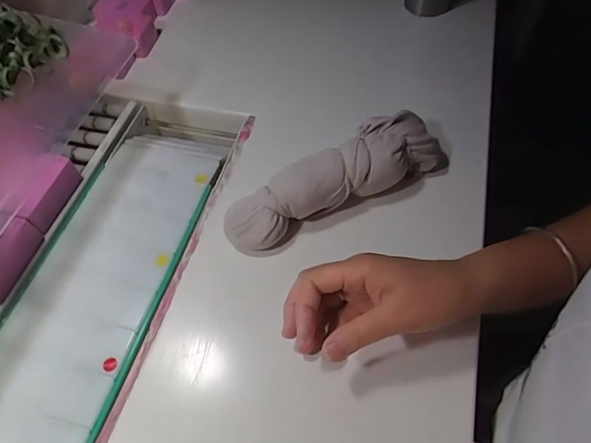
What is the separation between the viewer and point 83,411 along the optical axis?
336mm

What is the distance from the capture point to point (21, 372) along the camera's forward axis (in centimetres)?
35.3

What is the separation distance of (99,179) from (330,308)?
266mm

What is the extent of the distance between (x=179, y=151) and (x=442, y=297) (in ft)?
1.01

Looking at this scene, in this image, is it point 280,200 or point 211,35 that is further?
point 211,35

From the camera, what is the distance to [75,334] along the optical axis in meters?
0.37

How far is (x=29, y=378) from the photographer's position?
0.35m

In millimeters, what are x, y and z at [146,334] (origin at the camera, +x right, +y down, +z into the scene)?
(-123, 93, 374)

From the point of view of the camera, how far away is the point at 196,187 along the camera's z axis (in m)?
0.45

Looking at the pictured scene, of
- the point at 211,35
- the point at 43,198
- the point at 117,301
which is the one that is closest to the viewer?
the point at 117,301

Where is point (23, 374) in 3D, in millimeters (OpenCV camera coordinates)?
(-211, 118, 352)

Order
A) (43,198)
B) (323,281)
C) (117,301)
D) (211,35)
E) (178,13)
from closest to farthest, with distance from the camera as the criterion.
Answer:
(323,281)
(117,301)
(43,198)
(178,13)
(211,35)

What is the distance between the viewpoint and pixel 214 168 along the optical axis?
0.46m

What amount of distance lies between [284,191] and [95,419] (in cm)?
22.7

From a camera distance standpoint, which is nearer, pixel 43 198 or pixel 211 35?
pixel 43 198

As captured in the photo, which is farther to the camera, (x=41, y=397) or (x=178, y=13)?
(x=178, y=13)

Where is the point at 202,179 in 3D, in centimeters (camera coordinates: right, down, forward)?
(-9.2, -4.2, 45.0)

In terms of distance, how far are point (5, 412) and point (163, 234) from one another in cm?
17.9

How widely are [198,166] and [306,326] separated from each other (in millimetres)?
217

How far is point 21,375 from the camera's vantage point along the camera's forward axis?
0.35 m

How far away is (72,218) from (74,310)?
9.5 centimetres

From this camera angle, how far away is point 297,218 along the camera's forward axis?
41.4 centimetres

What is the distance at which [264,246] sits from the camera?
15.98 inches
